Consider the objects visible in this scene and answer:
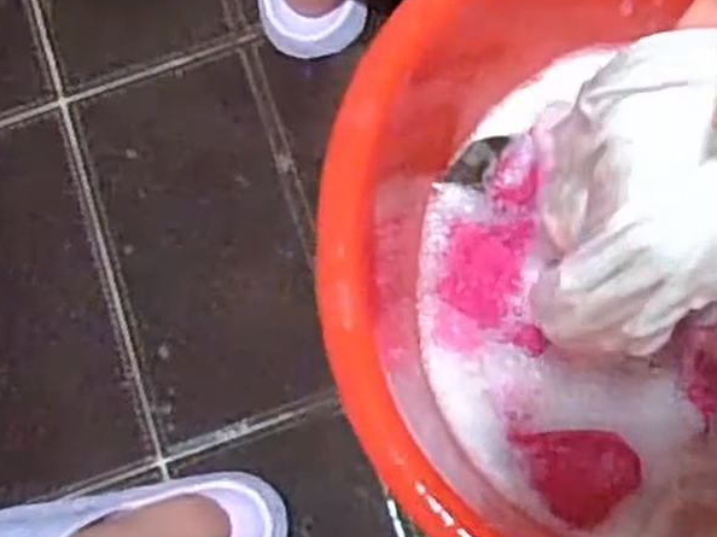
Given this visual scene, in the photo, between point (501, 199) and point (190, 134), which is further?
point (190, 134)

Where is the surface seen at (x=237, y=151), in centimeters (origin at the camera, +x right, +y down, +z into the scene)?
(-9.1, -9.2, 78.8)

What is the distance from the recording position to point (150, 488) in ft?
2.355

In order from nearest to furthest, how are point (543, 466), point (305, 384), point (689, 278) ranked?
1. point (689, 278)
2. point (543, 466)
3. point (305, 384)

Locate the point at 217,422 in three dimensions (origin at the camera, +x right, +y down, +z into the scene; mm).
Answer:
(-100, 114, 745)

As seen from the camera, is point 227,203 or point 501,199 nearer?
point 501,199

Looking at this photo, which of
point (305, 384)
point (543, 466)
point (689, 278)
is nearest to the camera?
point (689, 278)

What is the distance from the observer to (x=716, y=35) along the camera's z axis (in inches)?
13.20

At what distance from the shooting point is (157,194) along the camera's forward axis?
790mm

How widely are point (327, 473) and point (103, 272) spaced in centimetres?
23.5

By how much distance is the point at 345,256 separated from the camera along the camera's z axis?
443 millimetres

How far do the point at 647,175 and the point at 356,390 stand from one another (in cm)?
16.3

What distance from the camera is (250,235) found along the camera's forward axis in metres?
0.776

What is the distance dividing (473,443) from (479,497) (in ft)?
0.097

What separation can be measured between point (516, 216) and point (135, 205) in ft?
1.133

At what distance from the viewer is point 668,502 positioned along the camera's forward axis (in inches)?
20.25

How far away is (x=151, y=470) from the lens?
0.739m

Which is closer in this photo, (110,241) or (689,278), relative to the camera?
(689,278)

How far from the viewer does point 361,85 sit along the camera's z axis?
449 mm

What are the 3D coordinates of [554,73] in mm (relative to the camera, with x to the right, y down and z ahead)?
(118, -118, 573)

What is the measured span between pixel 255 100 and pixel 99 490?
312 millimetres

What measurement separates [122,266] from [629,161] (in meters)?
0.512

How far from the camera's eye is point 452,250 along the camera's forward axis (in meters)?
0.564
